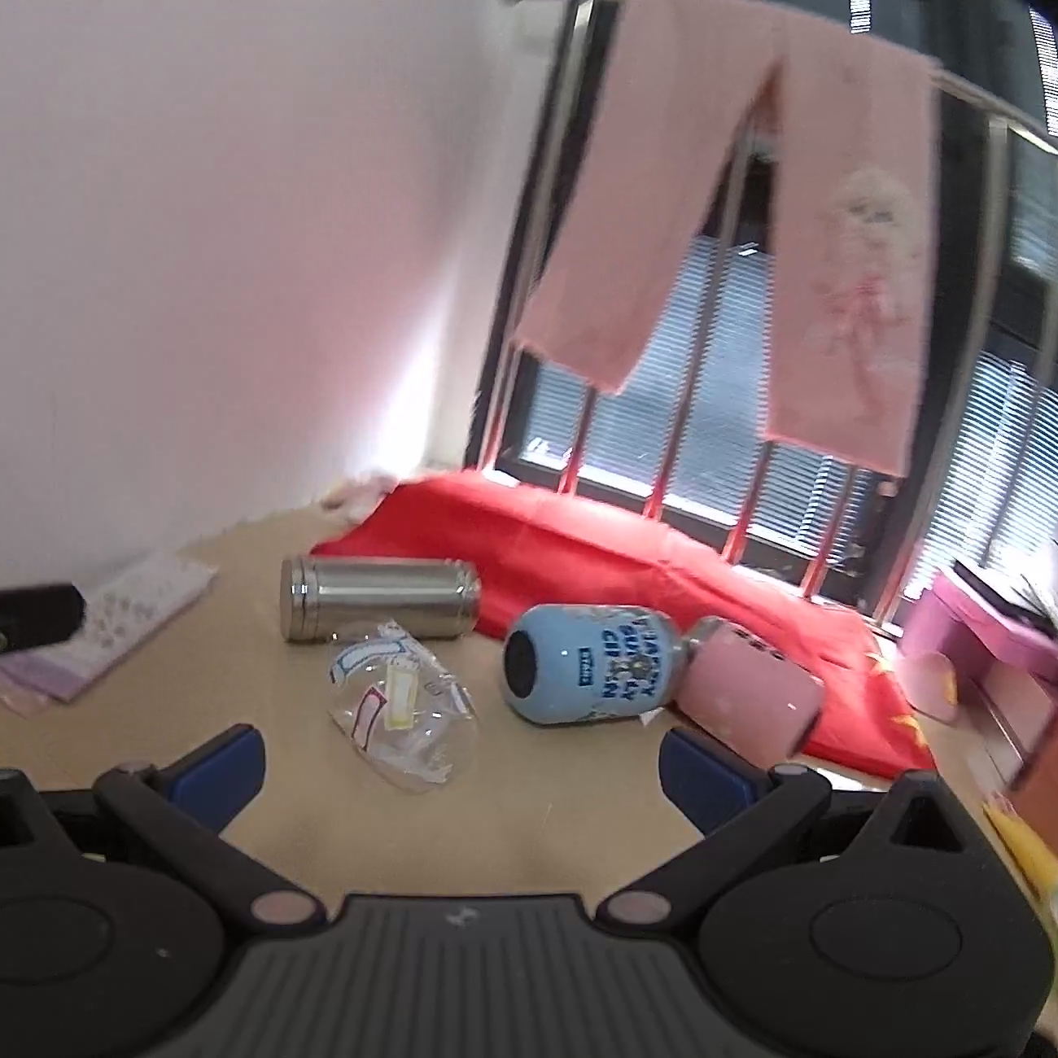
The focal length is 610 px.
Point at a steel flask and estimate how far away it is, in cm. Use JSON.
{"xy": [378, 599], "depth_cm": 44.7}
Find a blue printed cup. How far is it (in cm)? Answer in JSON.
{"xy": [589, 674], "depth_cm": 37.7}
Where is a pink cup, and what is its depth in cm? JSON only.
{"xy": [756, 701], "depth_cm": 38.9}
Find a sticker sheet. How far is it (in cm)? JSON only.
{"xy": [113, 636], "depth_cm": 38.7}
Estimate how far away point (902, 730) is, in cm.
46.1
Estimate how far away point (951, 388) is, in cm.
60.5
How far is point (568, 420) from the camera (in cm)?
92.1
